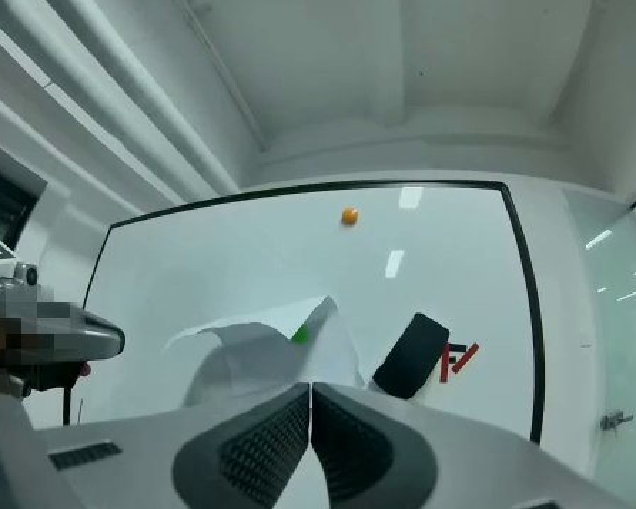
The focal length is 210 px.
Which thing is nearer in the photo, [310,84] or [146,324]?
[146,324]

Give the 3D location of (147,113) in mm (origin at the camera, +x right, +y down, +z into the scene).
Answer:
(-543, -472, 523)

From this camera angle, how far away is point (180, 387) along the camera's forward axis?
0.320 metres

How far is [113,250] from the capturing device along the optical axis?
55.4 cm

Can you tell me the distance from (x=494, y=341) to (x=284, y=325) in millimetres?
303

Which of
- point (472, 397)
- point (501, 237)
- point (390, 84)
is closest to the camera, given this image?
point (472, 397)

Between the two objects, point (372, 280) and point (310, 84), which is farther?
point (310, 84)

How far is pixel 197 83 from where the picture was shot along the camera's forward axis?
1.159 meters

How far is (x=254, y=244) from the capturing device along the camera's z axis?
0.415 metres

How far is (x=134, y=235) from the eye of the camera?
54.5 cm

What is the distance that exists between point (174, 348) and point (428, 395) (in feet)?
1.501

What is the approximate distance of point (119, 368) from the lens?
36.5 cm

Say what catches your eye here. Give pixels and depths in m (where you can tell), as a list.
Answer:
- small green magnet [301,331]
- paper [257,341]: 0.331 m

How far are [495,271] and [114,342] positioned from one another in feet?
1.625

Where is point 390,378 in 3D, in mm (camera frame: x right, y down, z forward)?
(92, 154, 238)

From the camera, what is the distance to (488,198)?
1.148 feet

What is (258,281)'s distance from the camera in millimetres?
378

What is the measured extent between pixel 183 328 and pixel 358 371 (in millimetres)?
343
